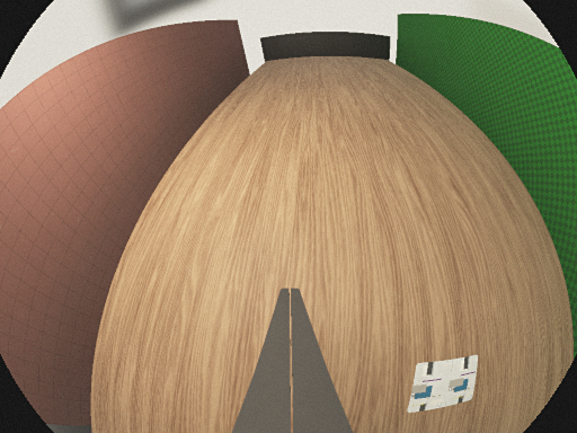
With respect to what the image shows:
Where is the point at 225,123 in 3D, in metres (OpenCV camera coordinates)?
(-0.158, -0.236, 0.449)

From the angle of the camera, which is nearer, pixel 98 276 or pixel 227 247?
pixel 227 247

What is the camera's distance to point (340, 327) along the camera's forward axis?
164 millimetres

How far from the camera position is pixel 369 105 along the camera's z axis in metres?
0.428

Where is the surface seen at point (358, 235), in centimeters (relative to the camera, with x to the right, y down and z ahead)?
(8.2, 2.2, 22.0)

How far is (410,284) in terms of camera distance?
0.574 feet

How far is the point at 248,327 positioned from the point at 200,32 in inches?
39.61

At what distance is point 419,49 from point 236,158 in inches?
43.54

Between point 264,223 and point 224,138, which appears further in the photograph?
point 224,138

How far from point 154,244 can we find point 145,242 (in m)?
0.023

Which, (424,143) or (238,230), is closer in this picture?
(238,230)

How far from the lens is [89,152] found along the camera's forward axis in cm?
25.0

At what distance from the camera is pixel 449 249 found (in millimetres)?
187

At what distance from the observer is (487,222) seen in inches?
7.64

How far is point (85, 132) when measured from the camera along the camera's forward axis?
8.92 inches

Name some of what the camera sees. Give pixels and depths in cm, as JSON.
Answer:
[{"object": "card", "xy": [435, 376], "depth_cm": 11.0}]

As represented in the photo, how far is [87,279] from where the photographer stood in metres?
0.245

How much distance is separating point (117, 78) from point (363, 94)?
0.670 metres
